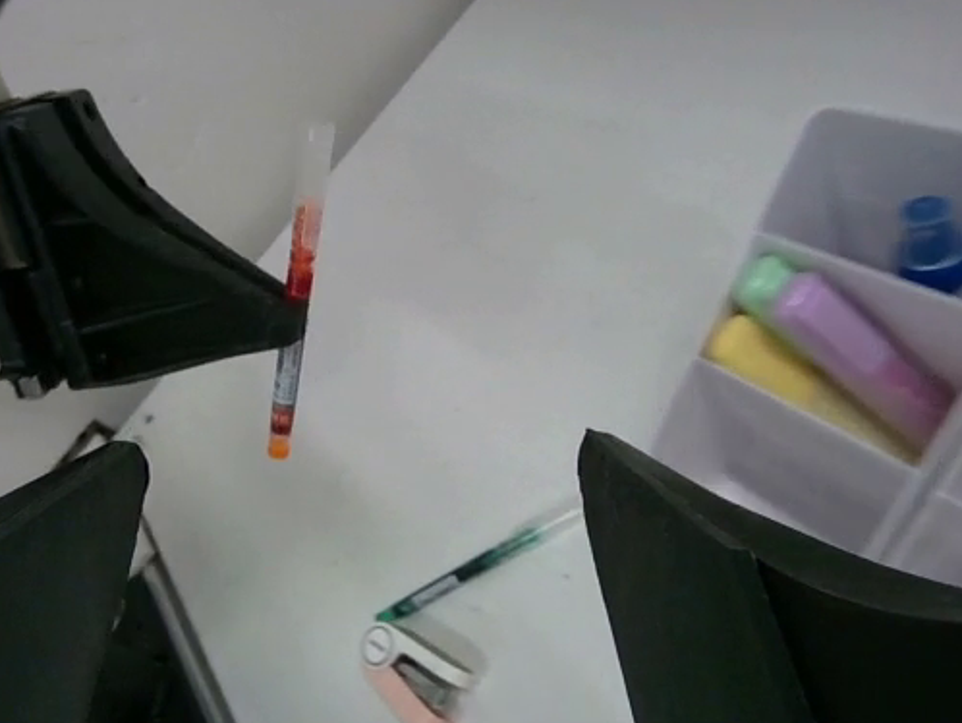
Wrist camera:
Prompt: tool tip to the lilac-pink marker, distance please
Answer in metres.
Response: It measures 0.209m.

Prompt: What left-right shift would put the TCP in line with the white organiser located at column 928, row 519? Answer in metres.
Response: Close to 0.179m to the right.

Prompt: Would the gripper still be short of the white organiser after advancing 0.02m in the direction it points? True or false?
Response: true

